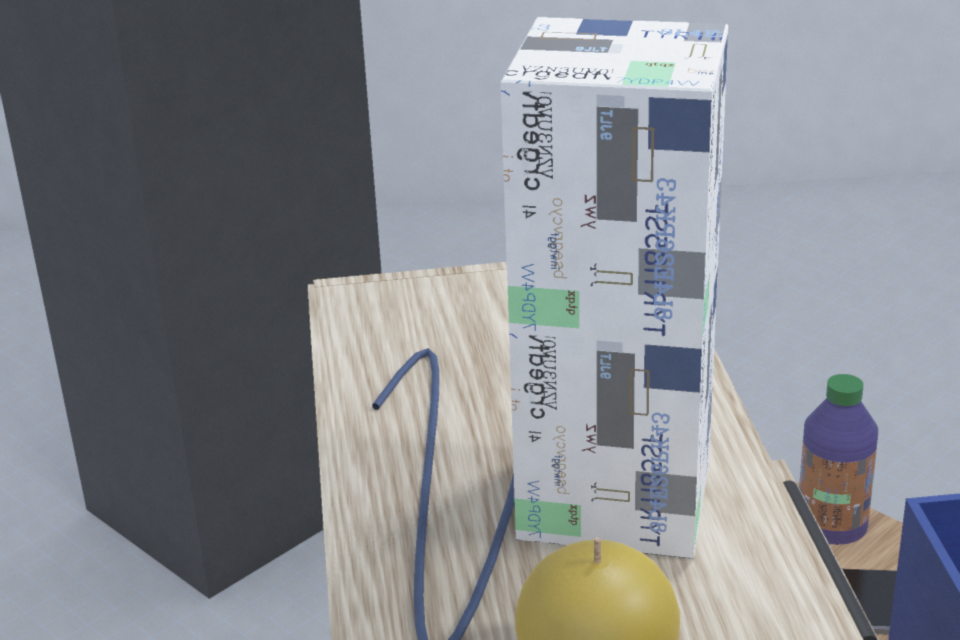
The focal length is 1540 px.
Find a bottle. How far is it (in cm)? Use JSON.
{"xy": [840, 461], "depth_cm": 129.4}
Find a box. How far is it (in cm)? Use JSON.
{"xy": [613, 276], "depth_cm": 59.1}
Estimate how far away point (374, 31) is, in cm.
380.0
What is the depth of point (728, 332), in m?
3.413
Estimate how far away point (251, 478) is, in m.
2.663
